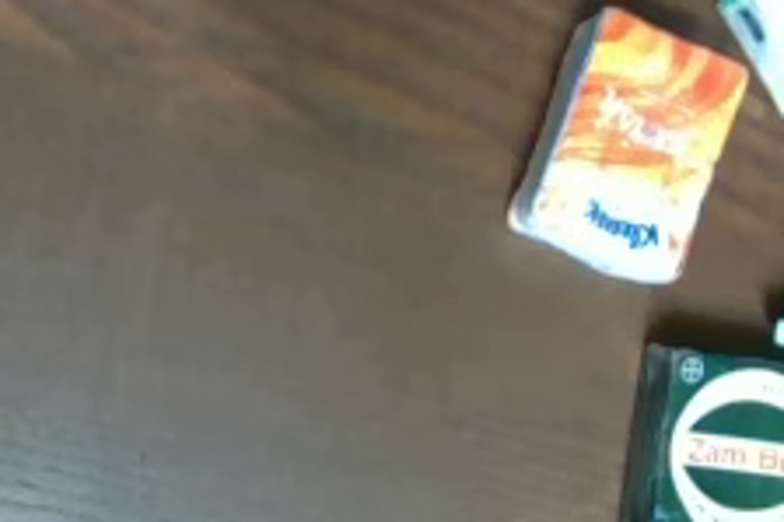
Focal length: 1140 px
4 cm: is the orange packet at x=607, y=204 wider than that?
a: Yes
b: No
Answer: a
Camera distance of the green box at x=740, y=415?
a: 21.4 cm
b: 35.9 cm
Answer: b
